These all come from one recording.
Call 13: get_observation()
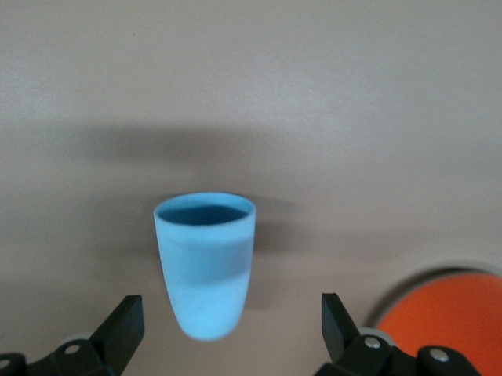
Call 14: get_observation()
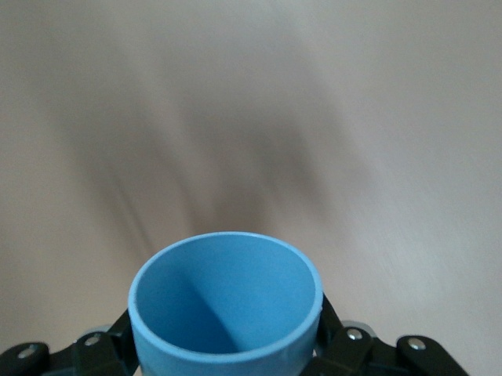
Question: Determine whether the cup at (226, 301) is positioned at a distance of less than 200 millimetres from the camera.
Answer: Yes

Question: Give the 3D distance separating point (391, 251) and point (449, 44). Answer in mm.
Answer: About 164 millimetres

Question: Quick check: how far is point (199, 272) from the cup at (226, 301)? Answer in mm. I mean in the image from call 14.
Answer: About 22 millimetres

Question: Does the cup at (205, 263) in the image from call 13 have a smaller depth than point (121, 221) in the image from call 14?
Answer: Yes

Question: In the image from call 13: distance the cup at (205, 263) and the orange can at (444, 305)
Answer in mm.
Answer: About 198 millimetres

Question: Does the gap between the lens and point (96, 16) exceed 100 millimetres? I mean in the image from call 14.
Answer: Yes

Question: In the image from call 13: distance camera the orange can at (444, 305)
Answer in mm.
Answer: About 246 millimetres

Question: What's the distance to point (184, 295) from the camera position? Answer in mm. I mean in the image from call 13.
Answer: About 229 millimetres

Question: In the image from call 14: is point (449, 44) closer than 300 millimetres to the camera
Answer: Yes

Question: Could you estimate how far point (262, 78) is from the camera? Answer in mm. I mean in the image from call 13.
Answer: About 250 millimetres

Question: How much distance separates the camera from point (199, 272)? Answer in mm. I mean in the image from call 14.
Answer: About 152 millimetres

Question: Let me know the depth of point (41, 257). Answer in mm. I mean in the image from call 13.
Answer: About 279 millimetres

